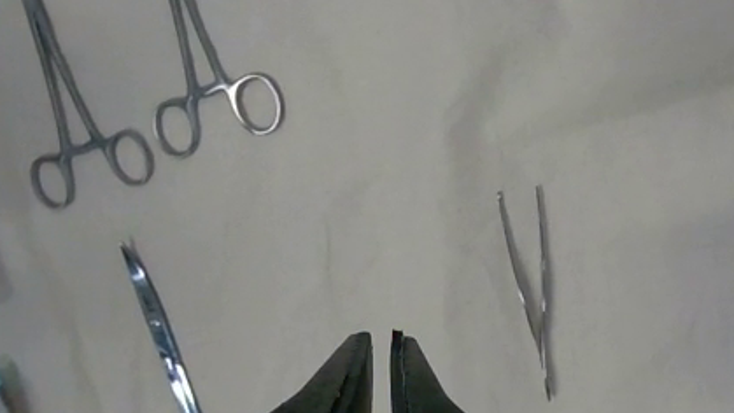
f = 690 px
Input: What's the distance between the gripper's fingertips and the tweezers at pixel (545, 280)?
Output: 18 centimeters.
